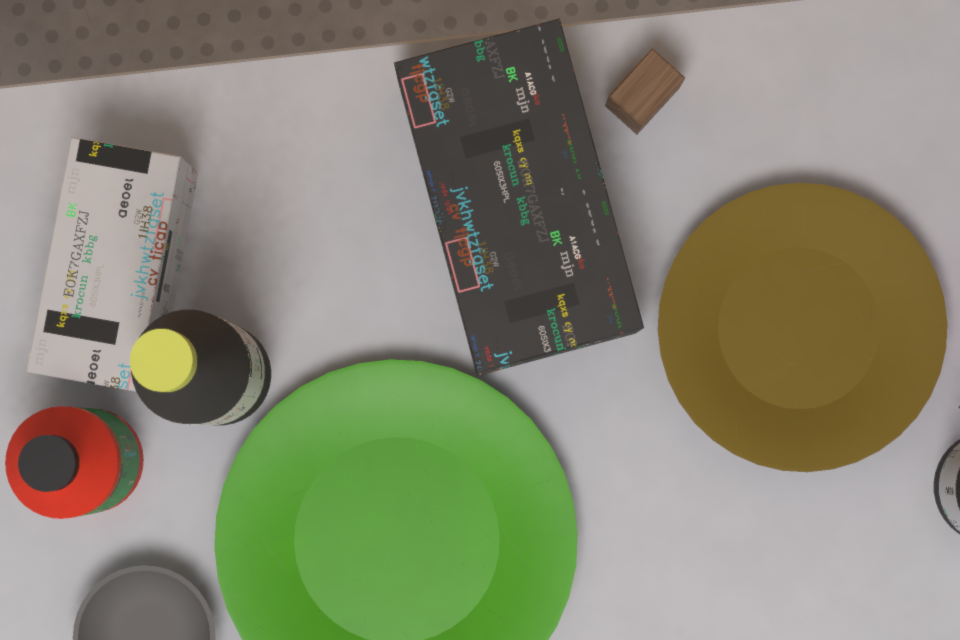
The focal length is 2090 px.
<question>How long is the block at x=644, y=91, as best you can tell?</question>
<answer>4.3 cm</answer>
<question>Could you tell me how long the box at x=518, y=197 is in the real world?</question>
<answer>18.2 cm</answer>
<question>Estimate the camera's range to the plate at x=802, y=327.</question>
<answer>122.7 cm</answer>
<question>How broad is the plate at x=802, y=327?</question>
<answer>16.8 cm</answer>
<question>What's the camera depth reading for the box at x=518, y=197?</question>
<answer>116.8 cm</answer>
